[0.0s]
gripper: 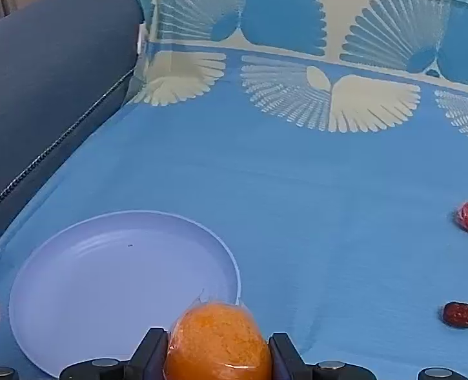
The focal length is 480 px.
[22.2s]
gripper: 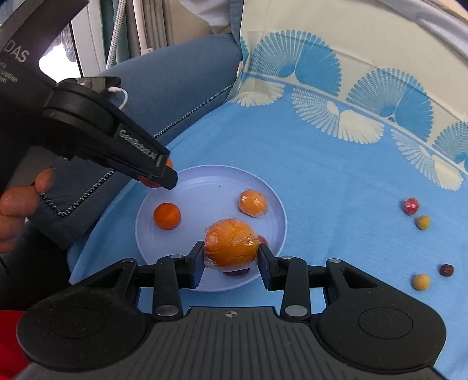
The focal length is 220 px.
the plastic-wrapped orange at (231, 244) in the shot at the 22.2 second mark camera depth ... 0.126 m.
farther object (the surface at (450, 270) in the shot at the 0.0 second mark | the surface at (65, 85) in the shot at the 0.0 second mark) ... The surface at (65, 85) in the shot at the 0.0 second mark.
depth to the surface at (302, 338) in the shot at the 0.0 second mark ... 0.373 m.
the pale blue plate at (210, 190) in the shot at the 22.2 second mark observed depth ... 0.335 m.
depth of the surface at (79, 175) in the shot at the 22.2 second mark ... 0.251 m.
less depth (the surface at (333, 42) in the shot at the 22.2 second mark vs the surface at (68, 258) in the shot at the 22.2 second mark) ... The surface at (68, 258) in the shot at the 22.2 second mark.
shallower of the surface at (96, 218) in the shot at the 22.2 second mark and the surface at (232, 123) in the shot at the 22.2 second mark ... The surface at (96, 218) in the shot at the 22.2 second mark.
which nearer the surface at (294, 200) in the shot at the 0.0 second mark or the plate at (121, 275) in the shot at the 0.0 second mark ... The plate at (121, 275) in the shot at the 0.0 second mark.
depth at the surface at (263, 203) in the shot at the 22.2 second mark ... 0.294 m.
